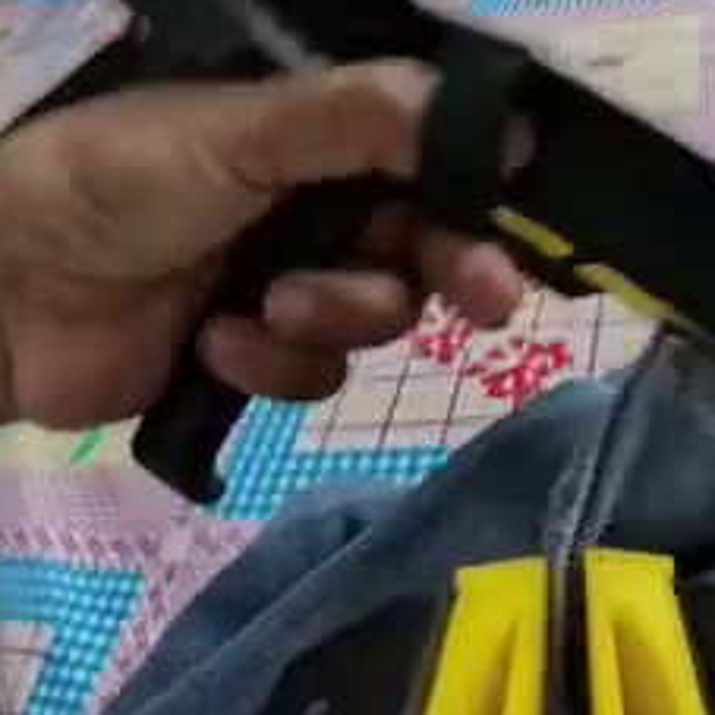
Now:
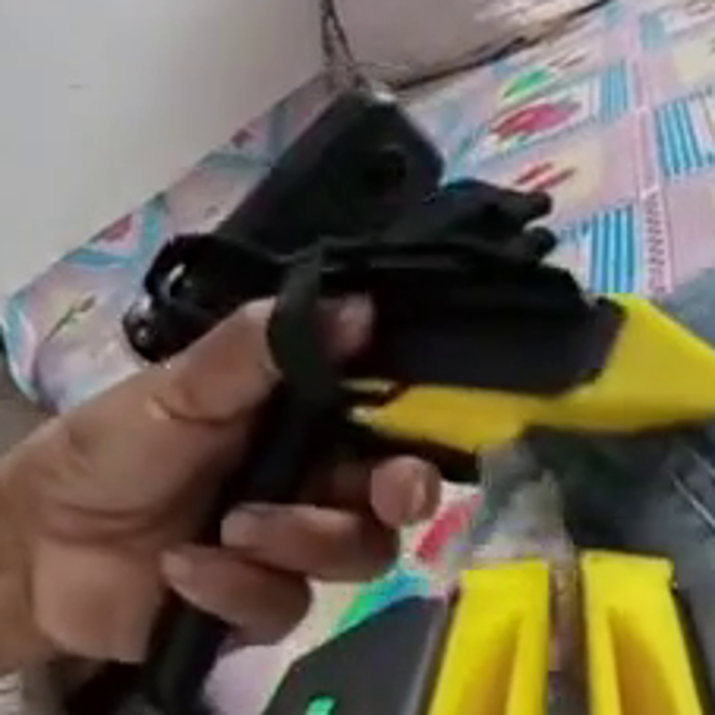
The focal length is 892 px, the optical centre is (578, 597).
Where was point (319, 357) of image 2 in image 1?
moved
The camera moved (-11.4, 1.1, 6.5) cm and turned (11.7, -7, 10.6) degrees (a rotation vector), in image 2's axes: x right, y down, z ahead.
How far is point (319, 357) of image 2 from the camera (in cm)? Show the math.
Match in image 1: it moved, so can't triangulate
Depth ~ 18.7 cm
